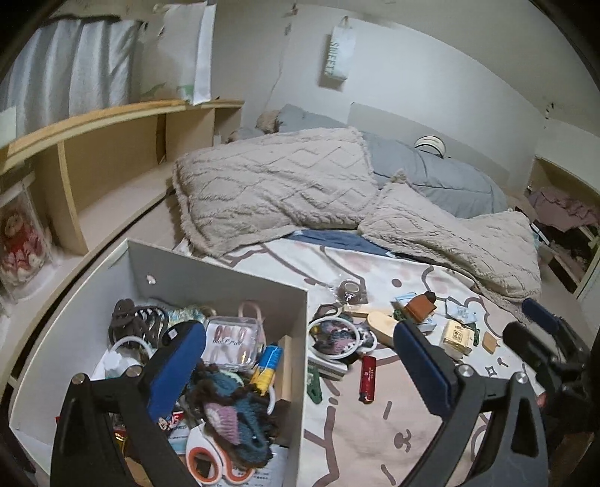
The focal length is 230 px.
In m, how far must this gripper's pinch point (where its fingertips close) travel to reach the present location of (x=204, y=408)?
0.13

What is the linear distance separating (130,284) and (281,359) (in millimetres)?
246

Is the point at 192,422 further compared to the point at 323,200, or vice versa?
the point at 323,200

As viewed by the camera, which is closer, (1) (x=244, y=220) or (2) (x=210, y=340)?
(2) (x=210, y=340)

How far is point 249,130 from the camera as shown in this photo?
2.500ft

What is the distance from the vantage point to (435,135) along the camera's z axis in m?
0.97

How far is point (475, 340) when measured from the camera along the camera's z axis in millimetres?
362

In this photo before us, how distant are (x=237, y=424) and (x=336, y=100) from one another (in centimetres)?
126.9

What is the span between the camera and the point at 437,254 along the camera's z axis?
0.55 meters

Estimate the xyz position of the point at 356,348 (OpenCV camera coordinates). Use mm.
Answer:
(84, 130, 305)

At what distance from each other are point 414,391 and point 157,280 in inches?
16.85

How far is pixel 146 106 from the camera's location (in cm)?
38.5

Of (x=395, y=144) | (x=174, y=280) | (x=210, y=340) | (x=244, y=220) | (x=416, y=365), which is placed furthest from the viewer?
(x=395, y=144)

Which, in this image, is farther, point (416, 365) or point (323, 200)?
point (323, 200)

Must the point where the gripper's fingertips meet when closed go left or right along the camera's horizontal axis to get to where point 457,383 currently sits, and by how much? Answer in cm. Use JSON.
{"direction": "right", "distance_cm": 5.8}

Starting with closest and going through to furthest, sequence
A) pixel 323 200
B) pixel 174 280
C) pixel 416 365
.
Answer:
pixel 416 365 → pixel 174 280 → pixel 323 200

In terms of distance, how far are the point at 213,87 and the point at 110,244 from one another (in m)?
1.06

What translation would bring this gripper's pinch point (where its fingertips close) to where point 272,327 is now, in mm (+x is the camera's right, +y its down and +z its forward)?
(-36, 63, 180)

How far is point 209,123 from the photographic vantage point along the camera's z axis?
2.562 feet

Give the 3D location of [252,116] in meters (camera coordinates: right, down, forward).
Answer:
(-0.245, -0.757, 1.060)

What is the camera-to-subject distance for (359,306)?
1.359 ft

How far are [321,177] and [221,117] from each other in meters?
0.81

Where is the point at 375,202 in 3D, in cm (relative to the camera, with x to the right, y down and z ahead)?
(25.5, -18.1, 71.5)

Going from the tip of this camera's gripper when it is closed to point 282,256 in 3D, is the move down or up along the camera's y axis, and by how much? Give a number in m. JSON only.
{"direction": "up", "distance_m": 0.037}

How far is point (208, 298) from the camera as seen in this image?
0.30 meters

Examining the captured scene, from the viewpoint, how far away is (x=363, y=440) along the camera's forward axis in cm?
22.2

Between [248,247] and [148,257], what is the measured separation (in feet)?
0.81
